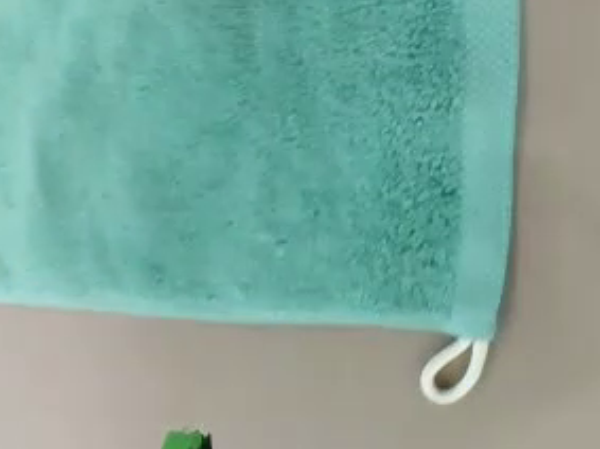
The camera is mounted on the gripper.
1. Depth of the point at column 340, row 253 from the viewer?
10.8 in
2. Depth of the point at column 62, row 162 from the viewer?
11.9 in
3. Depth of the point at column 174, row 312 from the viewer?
12.2 in
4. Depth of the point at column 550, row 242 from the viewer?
9.8 in
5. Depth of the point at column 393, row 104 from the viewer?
9.8 in
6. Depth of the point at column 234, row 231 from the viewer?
11.3 in
